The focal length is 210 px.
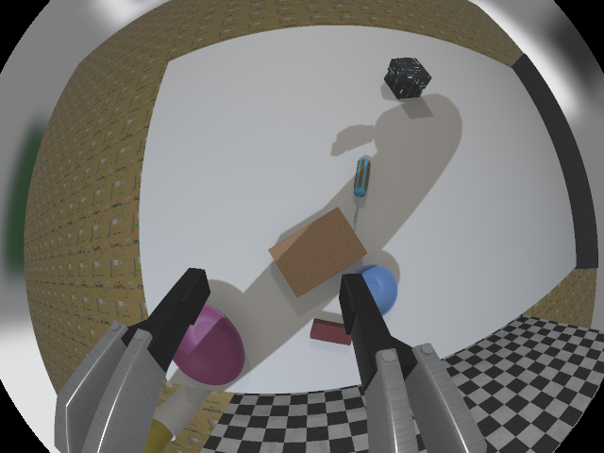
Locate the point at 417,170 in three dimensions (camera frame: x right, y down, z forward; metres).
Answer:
(0.212, -0.103, 0.338)

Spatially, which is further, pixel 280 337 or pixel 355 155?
pixel 355 155

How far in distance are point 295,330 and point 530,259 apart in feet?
1.958

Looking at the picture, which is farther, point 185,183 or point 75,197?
point 75,197

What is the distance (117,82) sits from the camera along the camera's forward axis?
127.6 centimetres

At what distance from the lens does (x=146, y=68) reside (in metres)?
1.256

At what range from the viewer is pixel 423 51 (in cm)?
38.3

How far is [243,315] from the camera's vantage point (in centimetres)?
31.8

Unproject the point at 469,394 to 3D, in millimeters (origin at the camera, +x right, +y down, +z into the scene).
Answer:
(492, 495, 331)

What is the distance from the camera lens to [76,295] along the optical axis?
99.9cm

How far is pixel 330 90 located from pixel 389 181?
0.731ft

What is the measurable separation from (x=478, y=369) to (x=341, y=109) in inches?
35.21

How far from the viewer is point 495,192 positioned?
0.326m

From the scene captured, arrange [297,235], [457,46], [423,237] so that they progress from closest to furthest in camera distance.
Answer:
1. [297,235]
2. [423,237]
3. [457,46]

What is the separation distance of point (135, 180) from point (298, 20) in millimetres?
1881

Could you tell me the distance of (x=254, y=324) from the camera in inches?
12.42

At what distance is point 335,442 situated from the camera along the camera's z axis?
0.330 meters
